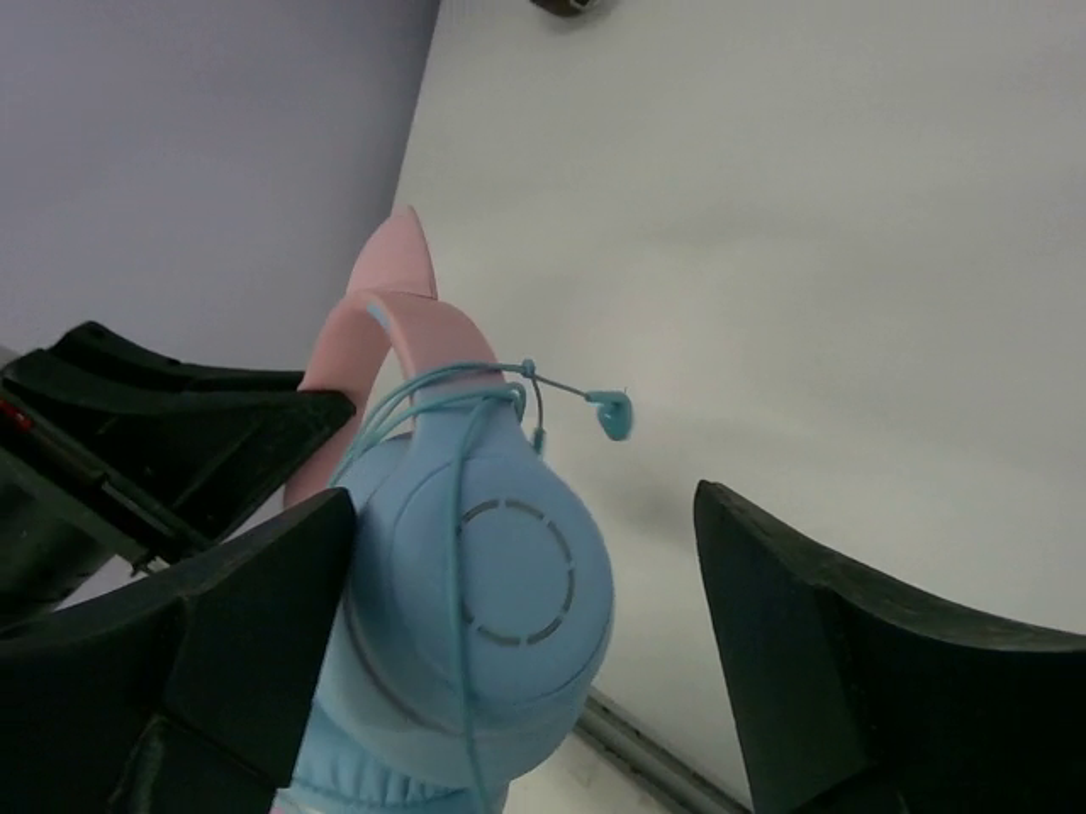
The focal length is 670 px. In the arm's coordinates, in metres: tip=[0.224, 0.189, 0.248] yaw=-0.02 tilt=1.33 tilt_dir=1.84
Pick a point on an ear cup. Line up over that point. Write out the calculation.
Ear cup: at (484, 594)
Spot straight below the gripper: (522, 498)
Offset right in the image ≈ 0.003 m
Offset up in the image ≈ -0.022 m
Image right, in the arm's axes = (cos(yaw), sin(yaw)) = (cos(-0.02), sin(-0.02)) = (1.000, -0.020)
Image up, in the arm's axes = (-sin(yaw), cos(yaw)) = (0.020, 1.000)
Move = offset right × image right + offset up × image up = 0.003 × (1.000, -0.020) + (-0.022) × (0.020, 1.000) = (0.003, -0.022) m
Goal = tip + move = (0.224, 0.189) + (0.003, -0.022) = (0.227, 0.167) m
Length of the move = √(0.003² + (-0.022)²) = 0.022 m
Already lined up (within 0.02 m)? 0.022 ≥ 0.02, so no
